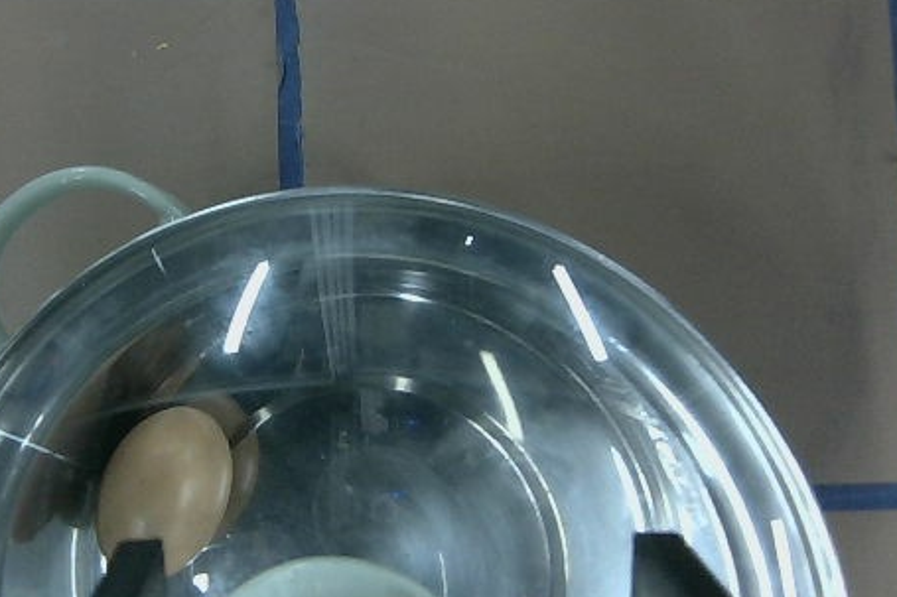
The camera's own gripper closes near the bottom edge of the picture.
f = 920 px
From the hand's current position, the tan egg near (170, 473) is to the left.
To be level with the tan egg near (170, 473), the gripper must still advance 0.133m.
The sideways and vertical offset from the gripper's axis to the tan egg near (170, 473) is 0.062m left and 0.033m down.
